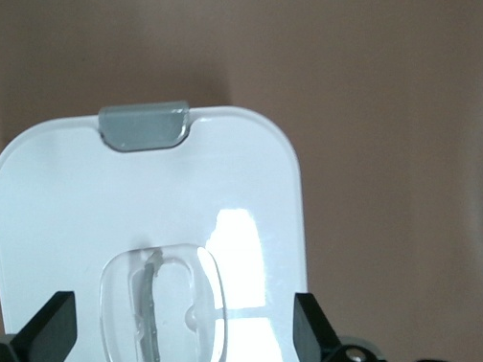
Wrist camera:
The left/right gap between the gripper fingers and the handle located at (x=149, y=327) measures 3.5 cm to the left.
Looking down the gripper's axis, the fingertips are behind the handle located at (x=149, y=327) by 11.7 cm.
Seen from the wrist camera, the handle located at (x=149, y=327) sits off the gripper axis vertically, at 6.8 cm down.
